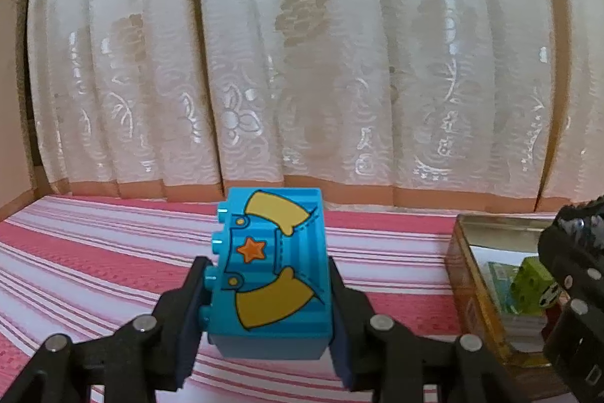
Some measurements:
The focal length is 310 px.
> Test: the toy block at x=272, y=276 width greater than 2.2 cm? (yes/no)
Yes
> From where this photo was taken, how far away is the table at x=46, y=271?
Approximately 28.2 cm
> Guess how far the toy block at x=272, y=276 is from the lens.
Approximately 9.7 cm
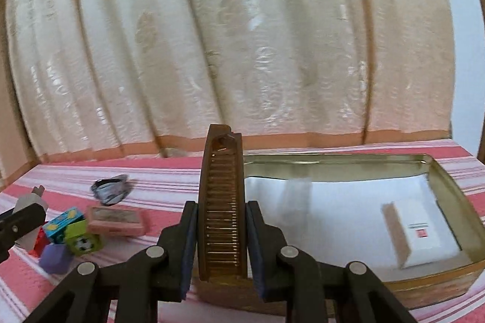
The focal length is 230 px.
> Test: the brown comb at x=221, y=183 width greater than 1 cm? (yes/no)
Yes
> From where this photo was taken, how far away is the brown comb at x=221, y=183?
Approximately 12.4 cm
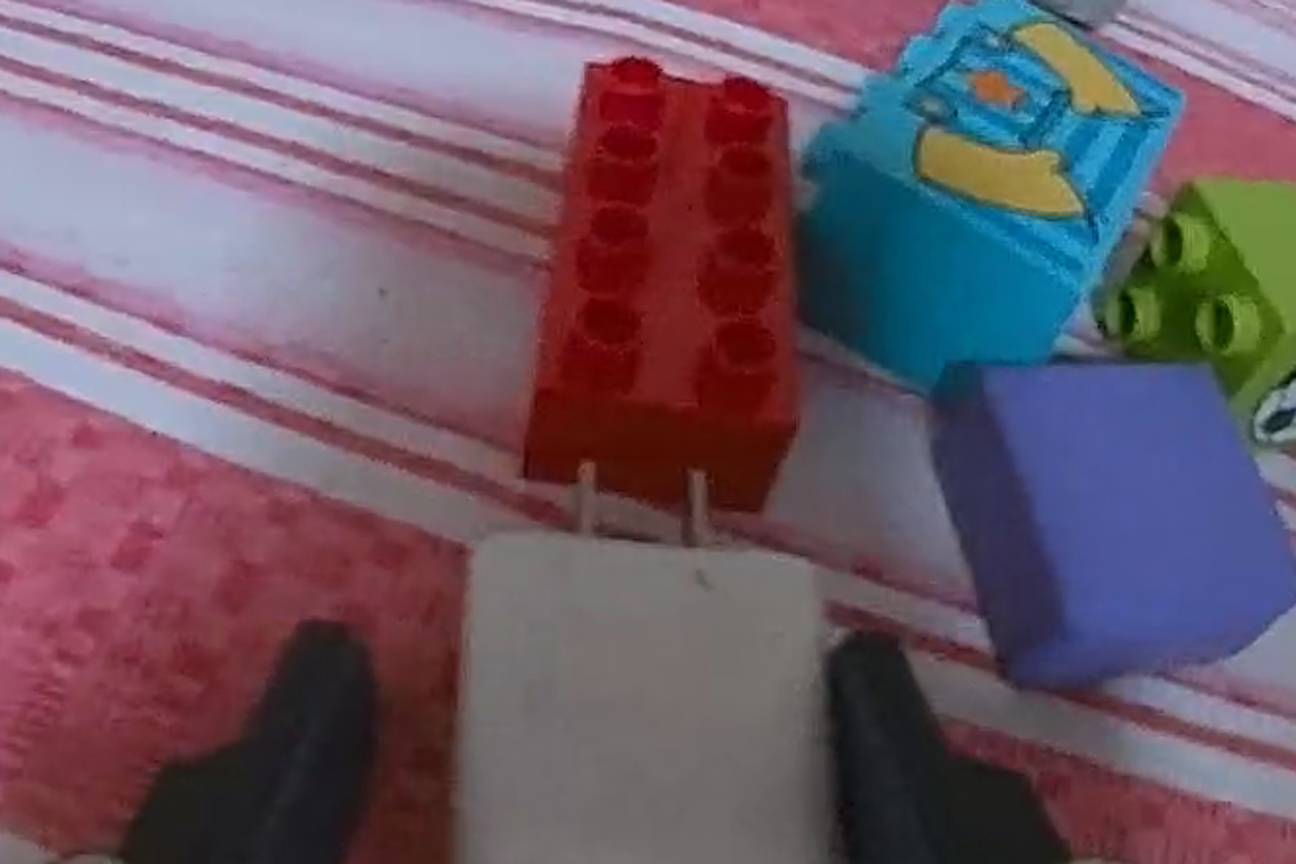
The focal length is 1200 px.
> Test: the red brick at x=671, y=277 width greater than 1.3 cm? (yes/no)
Yes
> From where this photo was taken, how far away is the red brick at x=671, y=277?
Approximately 14.9 cm
